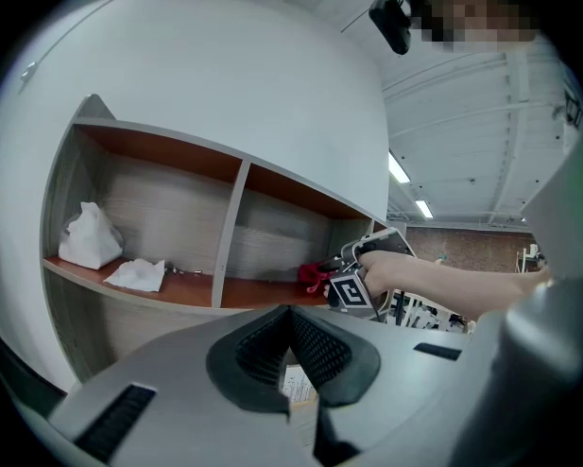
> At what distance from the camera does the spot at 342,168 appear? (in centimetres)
44.9 cm
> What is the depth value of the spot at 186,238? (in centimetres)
24.9 cm
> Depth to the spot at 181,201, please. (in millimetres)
241 mm
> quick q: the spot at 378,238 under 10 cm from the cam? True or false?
false
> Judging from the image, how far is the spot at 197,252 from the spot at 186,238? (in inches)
1.4 in
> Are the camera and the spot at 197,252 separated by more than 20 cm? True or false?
true
